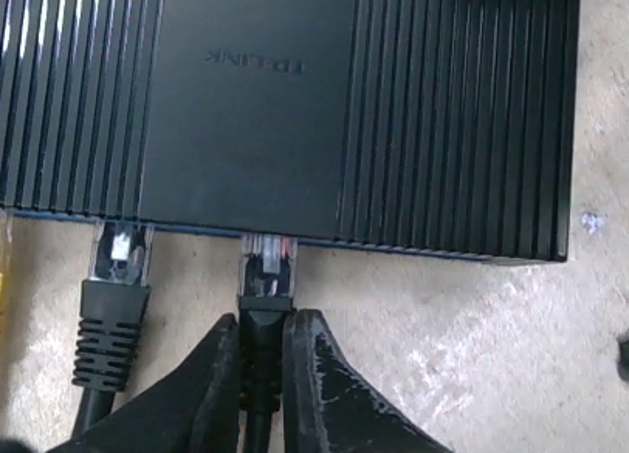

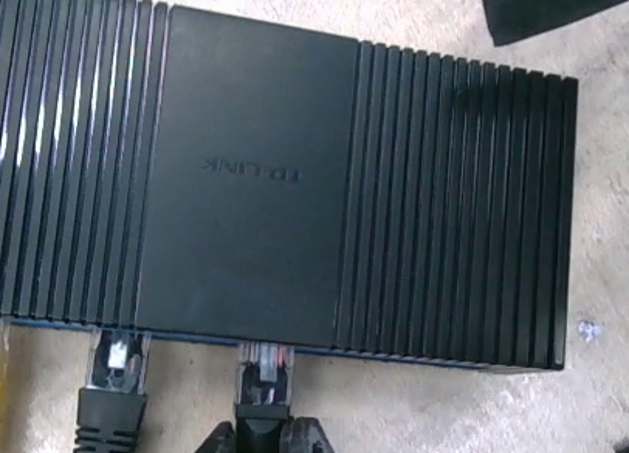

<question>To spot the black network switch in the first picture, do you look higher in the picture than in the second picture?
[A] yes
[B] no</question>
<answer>[A]</answer>
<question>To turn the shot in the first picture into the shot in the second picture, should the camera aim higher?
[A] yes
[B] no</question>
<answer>[A]</answer>
